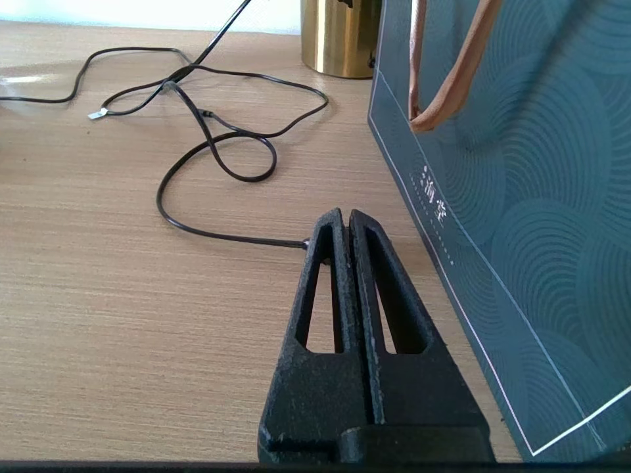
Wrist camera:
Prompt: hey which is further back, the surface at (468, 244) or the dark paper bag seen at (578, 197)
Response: The surface at (468, 244) sits farther back.

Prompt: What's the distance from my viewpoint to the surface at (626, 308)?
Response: I'd estimate 141 mm.

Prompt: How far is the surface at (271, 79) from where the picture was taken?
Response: 473 mm from the camera.

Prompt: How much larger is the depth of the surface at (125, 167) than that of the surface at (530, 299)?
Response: 173 mm behind.

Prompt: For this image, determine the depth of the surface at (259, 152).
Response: Roughly 384 mm.

